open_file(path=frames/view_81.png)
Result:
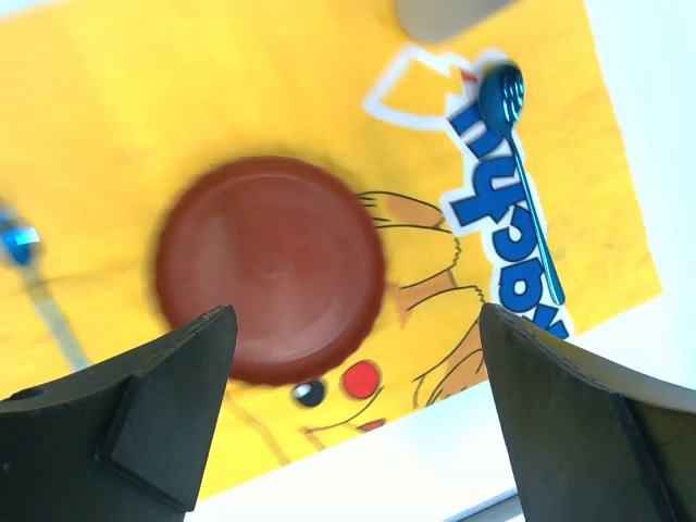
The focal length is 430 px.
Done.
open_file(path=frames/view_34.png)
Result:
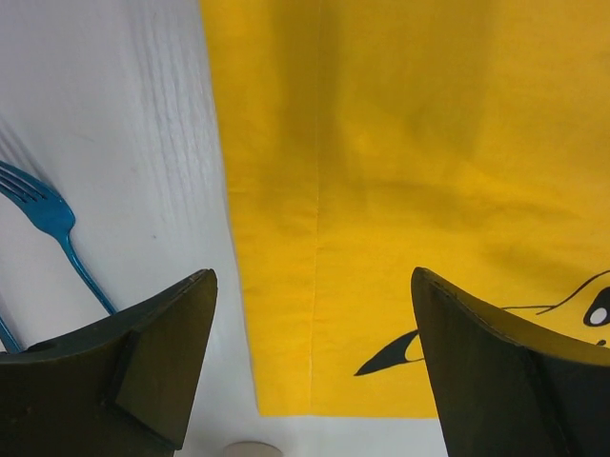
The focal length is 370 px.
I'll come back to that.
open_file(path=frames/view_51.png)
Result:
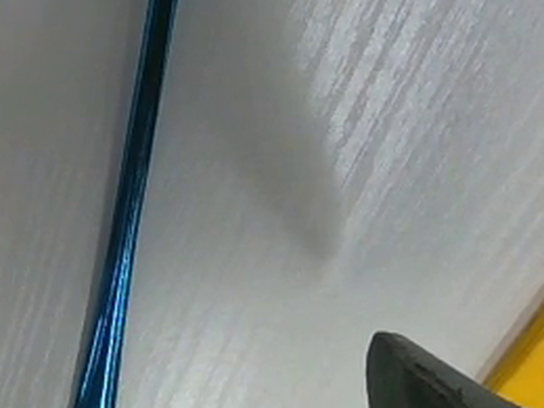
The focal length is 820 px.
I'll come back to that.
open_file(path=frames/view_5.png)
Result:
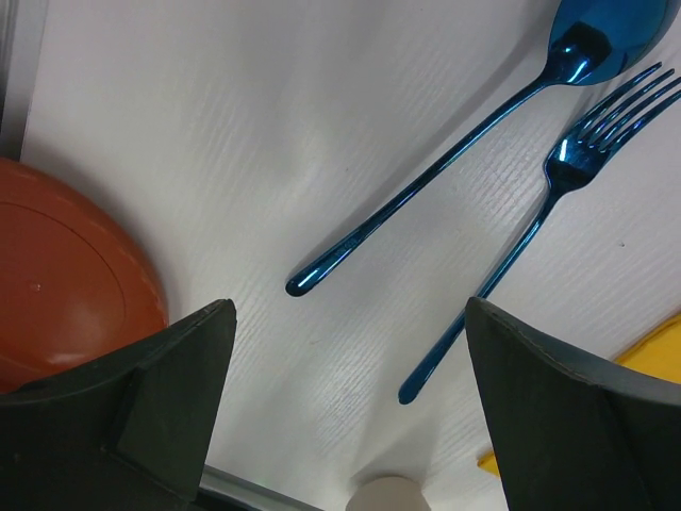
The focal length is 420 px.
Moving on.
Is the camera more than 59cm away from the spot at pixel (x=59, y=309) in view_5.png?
No
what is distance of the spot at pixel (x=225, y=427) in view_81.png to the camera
34.6cm
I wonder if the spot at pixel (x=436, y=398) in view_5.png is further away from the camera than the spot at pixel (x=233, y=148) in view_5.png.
Yes
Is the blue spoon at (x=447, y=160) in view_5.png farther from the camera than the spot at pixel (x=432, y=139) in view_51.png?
Yes
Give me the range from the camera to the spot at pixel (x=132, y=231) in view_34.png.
19.9cm
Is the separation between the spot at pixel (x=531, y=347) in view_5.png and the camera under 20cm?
Yes
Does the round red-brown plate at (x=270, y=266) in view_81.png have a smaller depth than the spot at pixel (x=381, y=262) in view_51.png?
No
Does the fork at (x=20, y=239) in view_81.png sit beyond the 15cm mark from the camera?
Yes
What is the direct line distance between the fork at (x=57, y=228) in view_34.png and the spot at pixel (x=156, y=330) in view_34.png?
14.5cm
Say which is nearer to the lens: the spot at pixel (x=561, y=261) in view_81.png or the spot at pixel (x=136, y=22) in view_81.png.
The spot at pixel (x=136, y=22) in view_81.png
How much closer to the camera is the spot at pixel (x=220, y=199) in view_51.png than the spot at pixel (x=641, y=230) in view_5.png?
4.6cm
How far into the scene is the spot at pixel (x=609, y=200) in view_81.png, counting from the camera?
36.5cm
